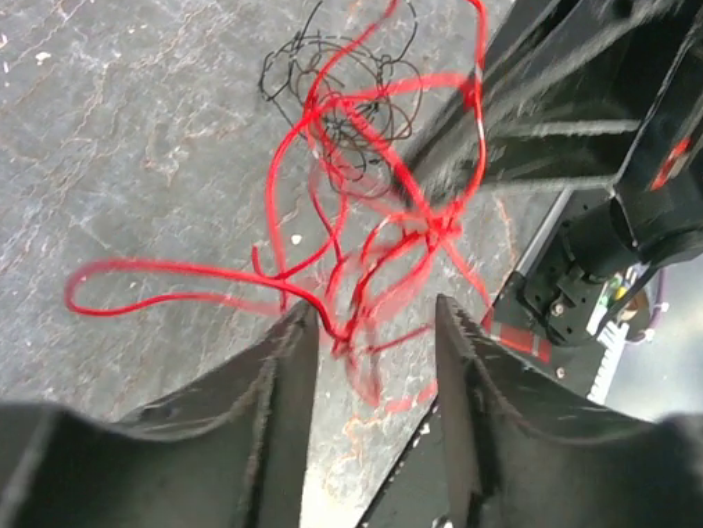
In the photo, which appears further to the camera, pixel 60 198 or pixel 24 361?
pixel 60 198

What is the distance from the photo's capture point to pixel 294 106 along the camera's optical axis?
432 millimetres

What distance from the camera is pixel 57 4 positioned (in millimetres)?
376

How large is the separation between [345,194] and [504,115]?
271mm

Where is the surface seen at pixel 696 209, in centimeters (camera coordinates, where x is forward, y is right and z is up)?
(38.1, 25.3, 4.0)

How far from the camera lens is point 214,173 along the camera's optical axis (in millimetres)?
380

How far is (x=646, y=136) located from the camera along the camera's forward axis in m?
0.17

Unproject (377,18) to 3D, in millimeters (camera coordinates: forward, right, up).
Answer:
(518, 26, 239)

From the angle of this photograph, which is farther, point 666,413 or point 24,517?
point 666,413

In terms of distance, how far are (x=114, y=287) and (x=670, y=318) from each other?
515 mm

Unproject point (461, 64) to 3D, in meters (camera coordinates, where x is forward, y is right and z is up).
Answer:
(0.549, 0.114, 0.207)

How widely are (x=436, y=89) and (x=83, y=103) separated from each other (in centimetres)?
30.9

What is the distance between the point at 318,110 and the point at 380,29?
136 mm

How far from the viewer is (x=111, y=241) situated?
0.33 meters

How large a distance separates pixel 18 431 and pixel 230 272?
327 millimetres

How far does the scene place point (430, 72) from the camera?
0.52 m

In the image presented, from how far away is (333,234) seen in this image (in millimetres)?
403

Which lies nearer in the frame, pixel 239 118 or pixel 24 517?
pixel 24 517

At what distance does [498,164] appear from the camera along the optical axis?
0.571 feet

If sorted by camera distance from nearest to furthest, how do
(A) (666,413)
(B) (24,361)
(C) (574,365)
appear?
(B) (24,361) < (C) (574,365) < (A) (666,413)

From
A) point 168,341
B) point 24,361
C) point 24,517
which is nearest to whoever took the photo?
point 24,517

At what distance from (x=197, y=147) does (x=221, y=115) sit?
3.5 centimetres

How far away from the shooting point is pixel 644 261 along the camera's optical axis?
43.0 cm
